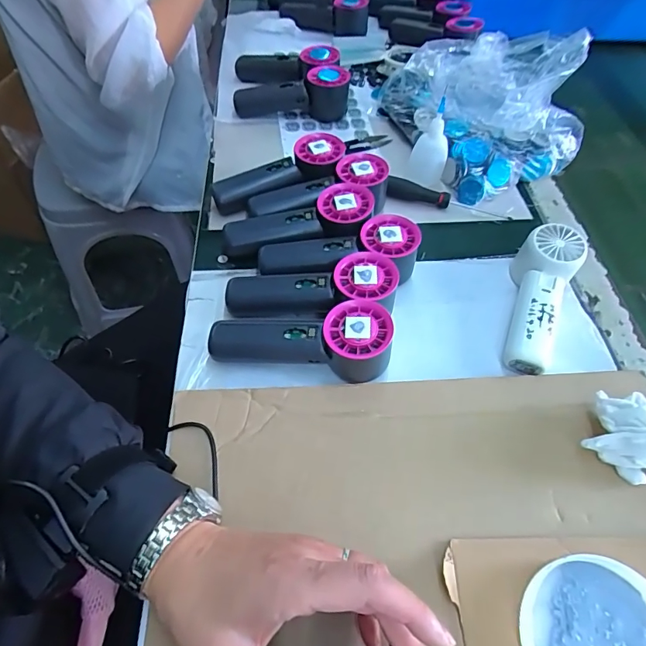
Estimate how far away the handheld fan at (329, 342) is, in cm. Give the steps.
Opposite edges: (208, 341), (392, 341)
Real span: about 15.9 cm
Apparent span = 392 - 208 = 184 px
Focal length: about 440 px
Depth = focal length * real span / apparent span = 440 * 15.9 / 184 = 38.0 cm
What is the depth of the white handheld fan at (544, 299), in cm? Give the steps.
Opposite edges: (560, 223), (511, 370)
Real span: about 14.7 cm
Apparent span = sqrt((560 - 511)^2 + (370 - 223)^2) = 155 px
Depth = focal length * real span / apparent span = 440 * 14.7 / 155 = 41.7 cm
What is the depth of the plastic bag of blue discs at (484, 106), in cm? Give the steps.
Opposite edges: (390, 117), (576, 117)
Real span: about 23.9 cm
Apparent span = 576 - 390 = 186 px
Depth = focal length * real span / apparent span = 440 * 23.9 / 186 = 56.5 cm
